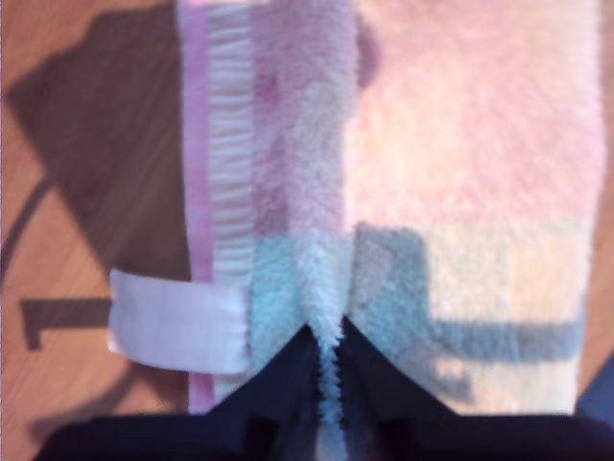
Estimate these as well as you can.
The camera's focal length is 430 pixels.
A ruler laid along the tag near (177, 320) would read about 4.8 centimetres.
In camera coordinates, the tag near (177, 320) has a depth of 14.9 centimetres.
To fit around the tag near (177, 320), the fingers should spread 3.1 centimetres.
